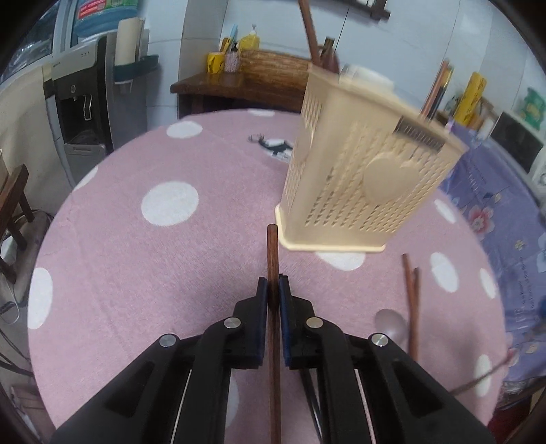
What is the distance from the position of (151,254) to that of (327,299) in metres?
0.164

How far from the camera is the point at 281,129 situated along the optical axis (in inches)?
15.12

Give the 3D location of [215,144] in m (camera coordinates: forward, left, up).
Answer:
(0.301, 0.091, 0.132)

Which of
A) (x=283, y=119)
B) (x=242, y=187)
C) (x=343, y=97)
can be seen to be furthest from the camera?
(x=283, y=119)

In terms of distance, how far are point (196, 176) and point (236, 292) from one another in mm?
159

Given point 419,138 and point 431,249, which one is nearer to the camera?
point 419,138

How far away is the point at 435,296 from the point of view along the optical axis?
0.194 m

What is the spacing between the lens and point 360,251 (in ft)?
0.702

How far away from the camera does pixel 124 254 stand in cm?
15.8

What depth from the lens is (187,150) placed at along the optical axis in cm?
28.0

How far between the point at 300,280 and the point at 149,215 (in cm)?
16.6

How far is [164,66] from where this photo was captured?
1.766 ft

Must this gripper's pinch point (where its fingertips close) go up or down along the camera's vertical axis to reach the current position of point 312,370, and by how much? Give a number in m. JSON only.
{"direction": "down", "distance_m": 0.073}

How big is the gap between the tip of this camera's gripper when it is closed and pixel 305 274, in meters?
0.064

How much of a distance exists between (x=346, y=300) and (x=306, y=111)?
164 mm

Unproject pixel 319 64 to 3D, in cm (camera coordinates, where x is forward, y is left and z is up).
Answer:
(11.6, -3.4, 12.1)

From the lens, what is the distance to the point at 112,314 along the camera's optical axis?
0.122 m

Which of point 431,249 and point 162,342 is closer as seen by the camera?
point 162,342

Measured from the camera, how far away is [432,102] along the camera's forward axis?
0.139 metres

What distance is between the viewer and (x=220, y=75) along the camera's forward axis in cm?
69.7

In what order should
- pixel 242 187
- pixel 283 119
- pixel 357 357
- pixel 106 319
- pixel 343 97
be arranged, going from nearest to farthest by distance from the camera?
pixel 357 357 < pixel 343 97 < pixel 106 319 < pixel 242 187 < pixel 283 119

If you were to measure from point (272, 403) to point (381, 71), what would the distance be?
4.168 ft

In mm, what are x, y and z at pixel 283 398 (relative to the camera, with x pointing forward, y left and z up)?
(113, -7, -121)

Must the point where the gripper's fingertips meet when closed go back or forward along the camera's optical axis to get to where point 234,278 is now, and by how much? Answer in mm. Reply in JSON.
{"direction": "forward", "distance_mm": 40}

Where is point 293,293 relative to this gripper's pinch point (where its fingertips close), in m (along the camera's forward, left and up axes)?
(0.041, -0.017, -0.020)

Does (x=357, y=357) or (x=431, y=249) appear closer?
(x=357, y=357)

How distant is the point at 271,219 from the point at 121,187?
0.194 m
